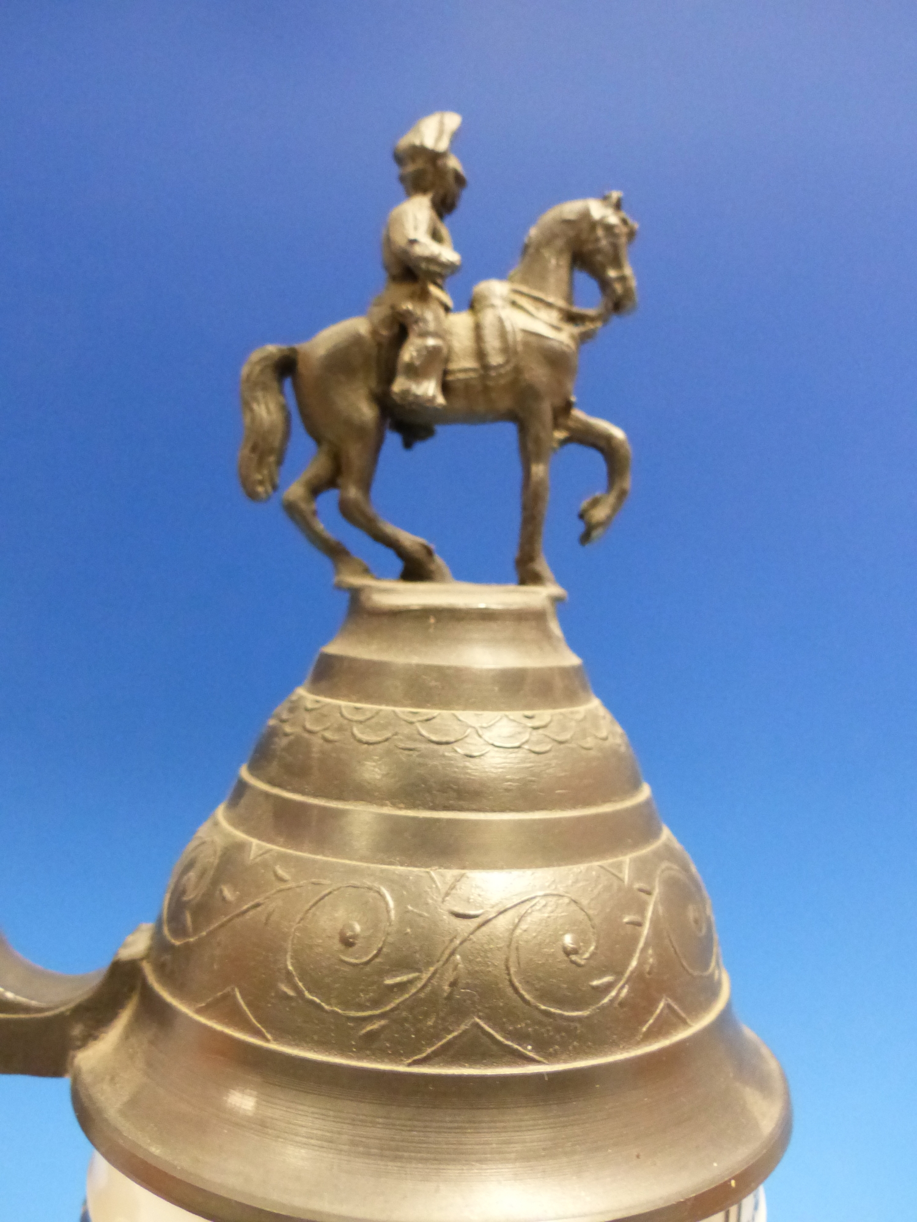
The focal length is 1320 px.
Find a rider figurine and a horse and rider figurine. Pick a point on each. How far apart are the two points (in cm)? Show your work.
Rider figurine: at (419, 261), depth ≈ 15.0 cm
Horse and rider figurine: at (447, 364), depth ≈ 15.6 cm
Offset in the image plane ≈ 1.1 cm
Depth offset = 15.6 − 15.0 = 0.6 cm
Distance = √(offset in the image plane² + depth offset²) = √(1.1² + 0.6²) = 1.3 cm
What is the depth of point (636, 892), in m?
0.14
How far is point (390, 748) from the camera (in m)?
0.14
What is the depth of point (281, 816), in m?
0.14
